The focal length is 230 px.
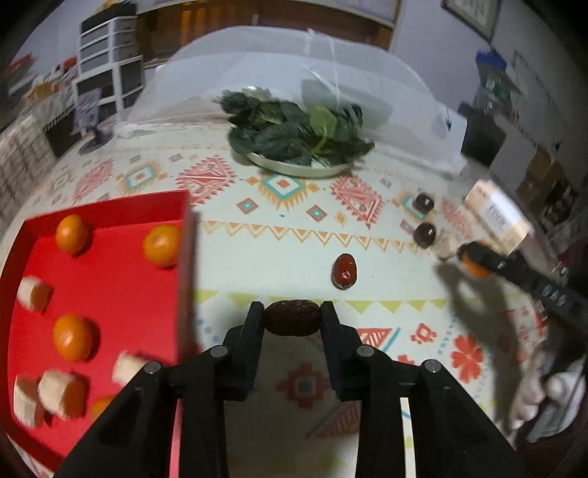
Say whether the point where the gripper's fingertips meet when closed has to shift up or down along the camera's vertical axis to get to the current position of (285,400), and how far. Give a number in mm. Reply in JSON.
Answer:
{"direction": "down", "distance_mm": 62}

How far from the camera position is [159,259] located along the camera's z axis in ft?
0.477

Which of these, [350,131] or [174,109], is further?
[174,109]

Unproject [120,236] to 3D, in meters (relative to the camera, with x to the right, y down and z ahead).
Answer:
(-0.163, -0.012, 0.169)

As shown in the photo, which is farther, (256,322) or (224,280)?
(224,280)

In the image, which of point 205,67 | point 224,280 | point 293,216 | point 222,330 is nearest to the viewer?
point 222,330

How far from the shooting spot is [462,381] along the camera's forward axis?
0.137 m

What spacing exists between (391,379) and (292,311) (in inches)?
2.53

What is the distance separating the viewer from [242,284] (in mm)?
170

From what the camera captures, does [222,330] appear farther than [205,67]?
No

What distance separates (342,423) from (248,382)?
0.313 feet

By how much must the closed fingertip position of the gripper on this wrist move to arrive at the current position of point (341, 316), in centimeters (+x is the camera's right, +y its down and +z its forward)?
(3.8, 1.7, 3.6)

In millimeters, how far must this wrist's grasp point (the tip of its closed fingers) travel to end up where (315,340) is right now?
40

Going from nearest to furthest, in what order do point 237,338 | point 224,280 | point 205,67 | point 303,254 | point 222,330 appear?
point 237,338 < point 222,330 < point 224,280 < point 303,254 < point 205,67

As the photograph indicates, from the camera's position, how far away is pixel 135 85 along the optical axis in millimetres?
837

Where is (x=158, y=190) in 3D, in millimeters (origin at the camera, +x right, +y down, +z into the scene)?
(-152, -67, 219)

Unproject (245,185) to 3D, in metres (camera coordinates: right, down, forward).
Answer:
(-0.053, -0.072, 0.244)

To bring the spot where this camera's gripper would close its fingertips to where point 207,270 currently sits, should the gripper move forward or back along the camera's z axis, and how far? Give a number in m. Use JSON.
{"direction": "forward", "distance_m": 0.041}

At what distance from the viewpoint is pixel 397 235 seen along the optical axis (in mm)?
236

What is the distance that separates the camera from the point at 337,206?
0.247 meters

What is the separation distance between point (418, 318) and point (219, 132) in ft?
1.232

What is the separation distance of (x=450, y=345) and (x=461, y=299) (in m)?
0.063

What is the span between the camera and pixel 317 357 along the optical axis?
14.4cm

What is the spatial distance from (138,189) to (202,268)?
14.8cm

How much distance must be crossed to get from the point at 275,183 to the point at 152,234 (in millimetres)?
153

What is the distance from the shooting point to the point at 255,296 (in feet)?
0.543

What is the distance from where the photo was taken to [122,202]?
0.156 metres
